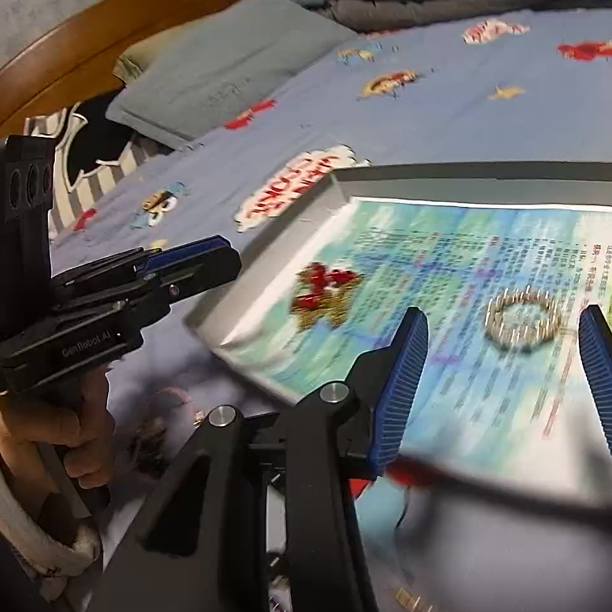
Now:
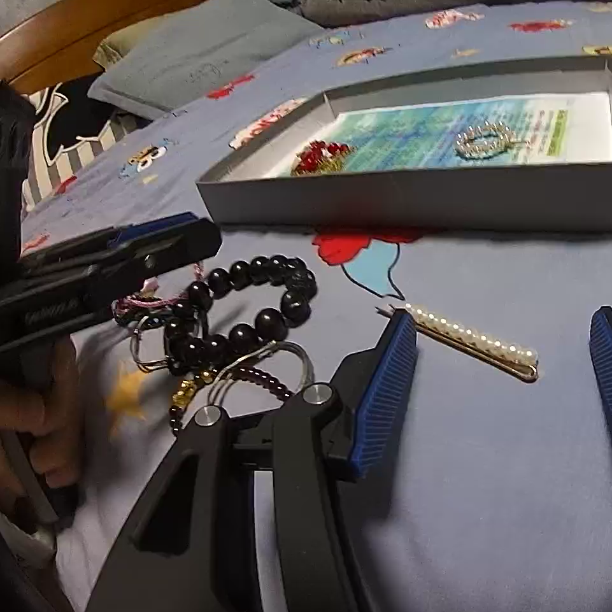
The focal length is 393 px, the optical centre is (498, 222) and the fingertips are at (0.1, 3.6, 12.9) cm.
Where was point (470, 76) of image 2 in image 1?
[508, 177]
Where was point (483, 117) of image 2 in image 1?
[521, 248]
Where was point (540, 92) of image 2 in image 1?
[596, 204]
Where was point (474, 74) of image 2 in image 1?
[513, 175]
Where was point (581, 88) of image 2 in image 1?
out of view
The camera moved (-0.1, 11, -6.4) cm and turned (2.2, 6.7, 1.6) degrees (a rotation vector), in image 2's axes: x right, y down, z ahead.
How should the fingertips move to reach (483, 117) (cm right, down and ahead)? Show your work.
Same point in image 1: (521, 248)
Lens distortion: small
With the camera's turn undone = (521, 248) rotated by (-2.2, -6.7, -1.6) degrees = (476, 263)
Disparity in y = 263 - 117 = 146 px
Pixels from centre = 263 - 222 = 41 px
Depth = (focal length × move down - pixels from centre × move ahead) / disparity = (393 × 11 - 41 × (-6.4)) / 146 = (4323 - (-262.4)) / 146 = 4585.4 / 146 = 31.4 cm
Right of the camera ≈ -1.2 cm
Down from the camera ≈ -8.6 cm
Offset = (right, down, depth) - fingertips = (-1.2, -8.6, 31.4) - (0.1, 3.6, 12.9) = (-1.3, -12.2, 18.5) cm
Between the fingers? no
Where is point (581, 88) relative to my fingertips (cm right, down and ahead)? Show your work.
Same point in image 1: out of view, so can't triangulate
Estimated depth ≈ 31.6 cm
Right of the camera ≈ 7.0 cm
Down from the camera ≈ -11.4 cm
Offset = (right, down, depth) - fingertips = (7.0, -11.4, 31.6) - (0.1, 3.6, 12.9) = (6.9, -15.0, 18.7) cm
Between the fingers? no
